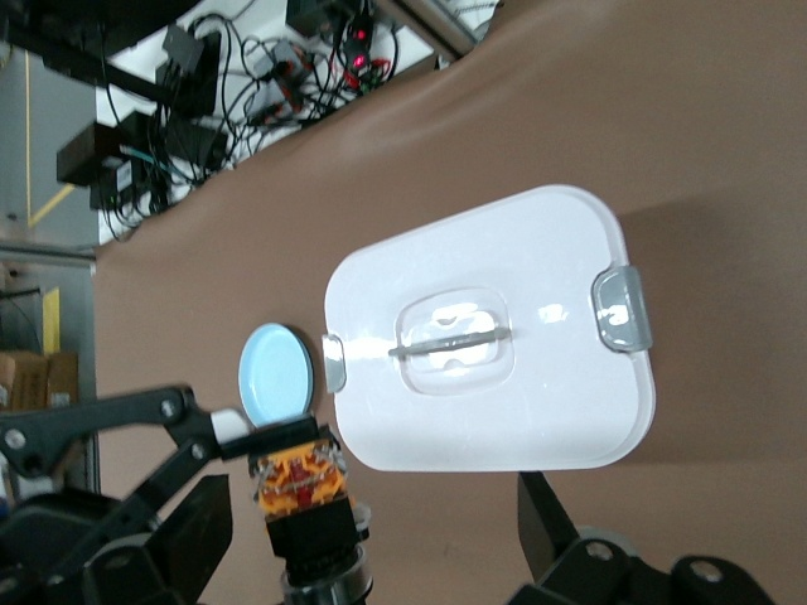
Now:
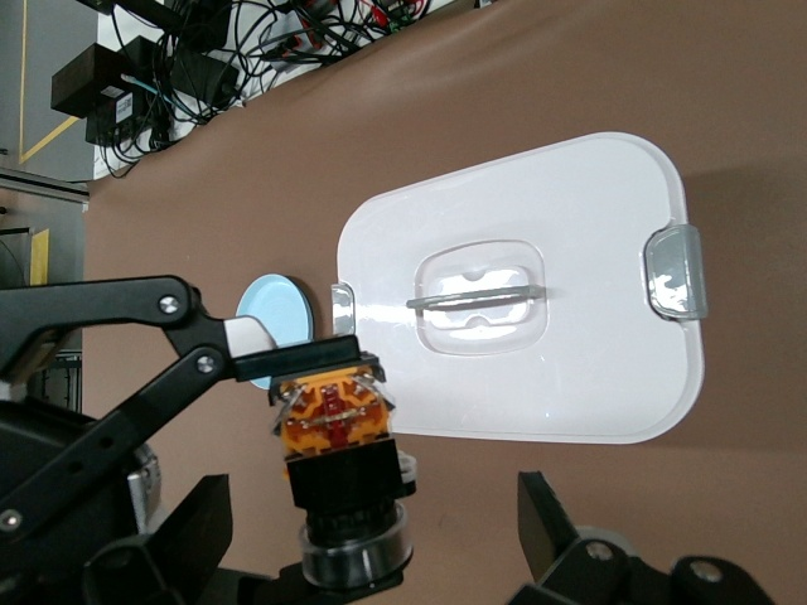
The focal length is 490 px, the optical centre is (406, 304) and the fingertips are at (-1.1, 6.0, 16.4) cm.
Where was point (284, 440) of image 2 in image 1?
[262, 505]
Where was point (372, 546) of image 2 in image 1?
[337, 583]
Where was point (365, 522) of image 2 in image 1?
[329, 564]
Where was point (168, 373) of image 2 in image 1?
[170, 462]
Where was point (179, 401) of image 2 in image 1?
[179, 481]
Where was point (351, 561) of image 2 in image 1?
[320, 596]
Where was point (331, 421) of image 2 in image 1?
[297, 487]
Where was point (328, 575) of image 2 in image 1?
out of view
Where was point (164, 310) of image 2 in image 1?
[164, 414]
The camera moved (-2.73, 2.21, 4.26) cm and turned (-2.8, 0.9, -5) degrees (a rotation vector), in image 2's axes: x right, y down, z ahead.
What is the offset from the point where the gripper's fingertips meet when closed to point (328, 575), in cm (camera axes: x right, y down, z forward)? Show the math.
In image 1: out of view, so can't triangulate
Depth by eye ≈ 16.6 cm
Right of the camera = (x - centre x) · depth / focal length = (328 - 406) · 16.6 / 490 = -2.6 cm
Down from the camera = (y - centre y) · depth / focal length = (575 - 304) · 16.6 / 490 = 9.2 cm
Offset = (right, down, depth) - fingertips = (-2.6, 9.2, 16.6) - (-1.1, 6.0, 16.4) = (-1.5, 3.2, 0.2) cm
Between the fingers? no
